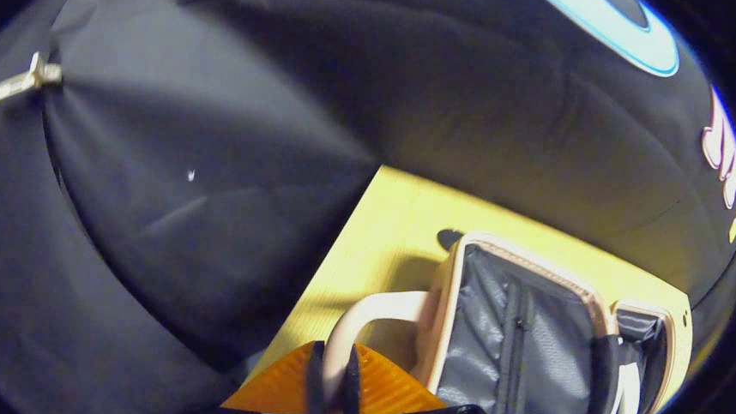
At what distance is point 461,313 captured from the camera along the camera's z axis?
0.202 metres

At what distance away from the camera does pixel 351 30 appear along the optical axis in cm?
23.7

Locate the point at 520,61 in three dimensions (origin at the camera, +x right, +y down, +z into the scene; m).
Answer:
(0.160, -0.169, 0.211)

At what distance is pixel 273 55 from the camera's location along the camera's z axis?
0.850 ft

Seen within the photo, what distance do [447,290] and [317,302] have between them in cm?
12.0

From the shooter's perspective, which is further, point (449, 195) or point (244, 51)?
point (449, 195)

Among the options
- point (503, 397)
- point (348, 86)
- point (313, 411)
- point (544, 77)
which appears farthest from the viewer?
point (348, 86)

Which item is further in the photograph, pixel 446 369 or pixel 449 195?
pixel 449 195

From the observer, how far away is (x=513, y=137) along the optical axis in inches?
11.31

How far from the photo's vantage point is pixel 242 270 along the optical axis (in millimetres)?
350

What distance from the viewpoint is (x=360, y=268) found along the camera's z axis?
0.904ft

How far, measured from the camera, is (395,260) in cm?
28.9

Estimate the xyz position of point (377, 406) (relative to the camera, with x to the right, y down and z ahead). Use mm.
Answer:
(6, 81, 74)

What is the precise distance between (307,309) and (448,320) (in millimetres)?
129

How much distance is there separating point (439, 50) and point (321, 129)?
0.187 metres

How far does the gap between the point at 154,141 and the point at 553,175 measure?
486 mm

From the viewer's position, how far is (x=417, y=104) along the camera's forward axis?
0.989 ft

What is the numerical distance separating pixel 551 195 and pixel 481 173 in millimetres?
110

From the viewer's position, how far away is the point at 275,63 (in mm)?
267

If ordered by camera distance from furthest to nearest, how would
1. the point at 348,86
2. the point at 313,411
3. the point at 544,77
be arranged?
the point at 348,86 → the point at 544,77 → the point at 313,411

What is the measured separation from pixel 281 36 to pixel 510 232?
40.2cm

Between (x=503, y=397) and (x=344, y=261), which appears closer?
(x=503, y=397)

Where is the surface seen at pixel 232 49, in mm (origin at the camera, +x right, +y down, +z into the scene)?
(-143, -205, 231)
